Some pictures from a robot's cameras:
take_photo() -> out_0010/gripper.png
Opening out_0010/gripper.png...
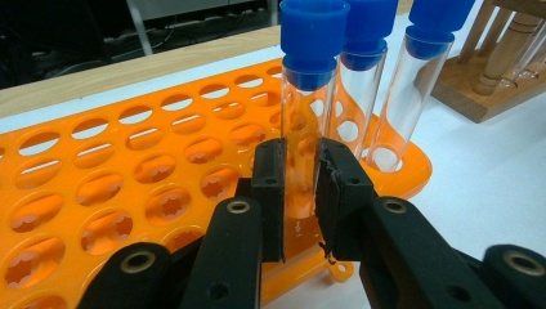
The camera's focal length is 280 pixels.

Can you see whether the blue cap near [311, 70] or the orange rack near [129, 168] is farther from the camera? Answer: the orange rack
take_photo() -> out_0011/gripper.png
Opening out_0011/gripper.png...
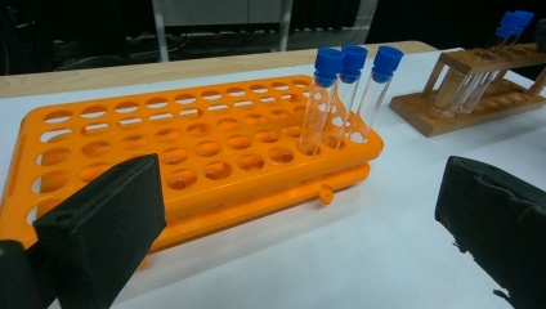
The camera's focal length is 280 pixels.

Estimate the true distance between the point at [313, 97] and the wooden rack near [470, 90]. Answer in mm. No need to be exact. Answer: 240 mm
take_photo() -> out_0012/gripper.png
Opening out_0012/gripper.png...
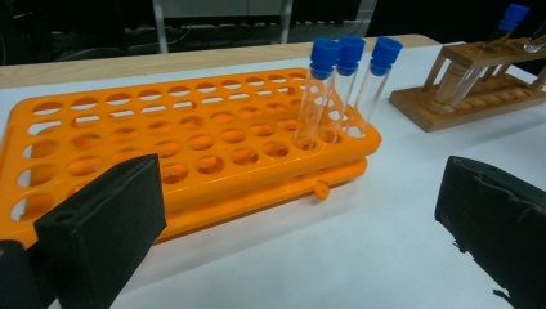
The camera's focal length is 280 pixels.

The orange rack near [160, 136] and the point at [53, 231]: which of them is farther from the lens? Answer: the orange rack near [160, 136]
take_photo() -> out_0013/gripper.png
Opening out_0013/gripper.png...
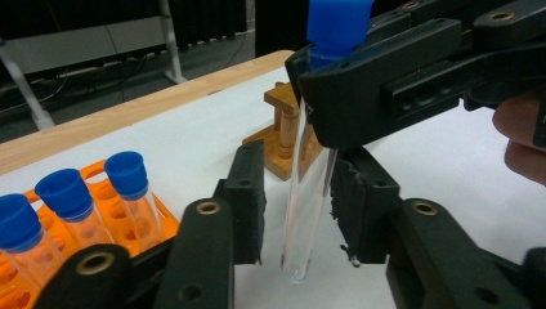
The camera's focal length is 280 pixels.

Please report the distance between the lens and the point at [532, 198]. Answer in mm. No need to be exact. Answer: 277 mm
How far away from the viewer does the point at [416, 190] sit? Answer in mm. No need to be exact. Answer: 280 mm
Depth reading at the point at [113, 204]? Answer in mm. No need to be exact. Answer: 193 mm
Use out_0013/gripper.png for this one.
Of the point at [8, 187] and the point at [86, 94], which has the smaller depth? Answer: the point at [8, 187]
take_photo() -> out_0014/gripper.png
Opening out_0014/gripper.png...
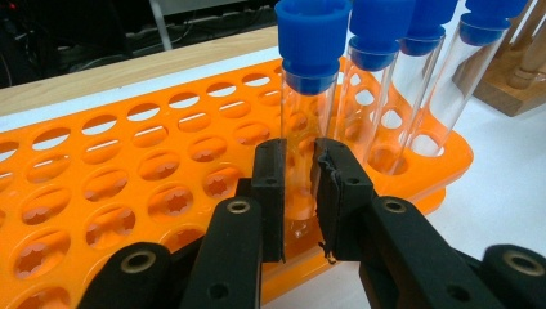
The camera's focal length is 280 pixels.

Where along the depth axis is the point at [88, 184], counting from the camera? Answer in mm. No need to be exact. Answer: 119 mm
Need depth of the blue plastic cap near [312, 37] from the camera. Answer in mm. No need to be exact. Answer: 52 mm
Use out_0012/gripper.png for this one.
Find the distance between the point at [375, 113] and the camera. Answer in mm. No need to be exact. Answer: 328 mm
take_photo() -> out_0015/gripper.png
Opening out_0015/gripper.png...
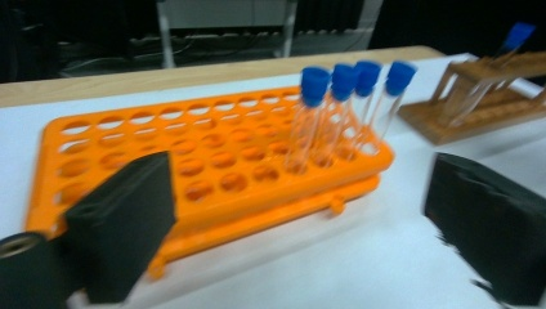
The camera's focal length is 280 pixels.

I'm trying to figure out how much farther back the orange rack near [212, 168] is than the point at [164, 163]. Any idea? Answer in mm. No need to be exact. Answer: 107 mm
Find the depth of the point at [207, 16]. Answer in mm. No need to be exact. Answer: 1588 mm
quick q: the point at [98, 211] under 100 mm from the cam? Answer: yes
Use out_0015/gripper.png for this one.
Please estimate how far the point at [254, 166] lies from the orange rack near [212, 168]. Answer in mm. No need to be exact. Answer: 28 mm
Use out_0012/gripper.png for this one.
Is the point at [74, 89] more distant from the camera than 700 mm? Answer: no
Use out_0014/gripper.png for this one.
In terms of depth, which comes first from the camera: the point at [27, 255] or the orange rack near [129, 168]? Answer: the point at [27, 255]
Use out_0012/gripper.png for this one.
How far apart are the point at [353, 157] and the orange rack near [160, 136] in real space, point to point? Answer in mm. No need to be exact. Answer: 138 mm
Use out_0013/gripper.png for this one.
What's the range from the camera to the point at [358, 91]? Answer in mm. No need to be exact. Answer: 63 mm
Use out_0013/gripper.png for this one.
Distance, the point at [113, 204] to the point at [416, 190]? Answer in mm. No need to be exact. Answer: 269 mm
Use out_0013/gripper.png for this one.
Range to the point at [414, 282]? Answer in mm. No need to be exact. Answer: 65 mm
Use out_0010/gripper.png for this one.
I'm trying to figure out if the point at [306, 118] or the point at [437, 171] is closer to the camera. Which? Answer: the point at [306, 118]
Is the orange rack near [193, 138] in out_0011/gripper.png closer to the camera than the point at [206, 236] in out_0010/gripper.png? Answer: no
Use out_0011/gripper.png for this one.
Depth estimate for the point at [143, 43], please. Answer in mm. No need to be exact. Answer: 1914 mm
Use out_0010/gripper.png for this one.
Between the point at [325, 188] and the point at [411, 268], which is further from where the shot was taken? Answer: the point at [325, 188]
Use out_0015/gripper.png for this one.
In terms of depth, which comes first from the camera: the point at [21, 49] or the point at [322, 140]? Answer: the point at [322, 140]
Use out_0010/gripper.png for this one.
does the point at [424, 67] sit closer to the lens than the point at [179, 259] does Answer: no
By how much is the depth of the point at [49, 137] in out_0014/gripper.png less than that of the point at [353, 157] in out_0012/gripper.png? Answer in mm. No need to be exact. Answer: 63 mm
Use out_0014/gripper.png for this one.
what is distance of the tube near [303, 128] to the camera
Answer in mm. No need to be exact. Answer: 69 mm
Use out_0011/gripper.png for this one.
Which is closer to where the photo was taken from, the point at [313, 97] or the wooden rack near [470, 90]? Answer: the point at [313, 97]
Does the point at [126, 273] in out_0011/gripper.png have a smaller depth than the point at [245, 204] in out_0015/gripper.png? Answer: yes
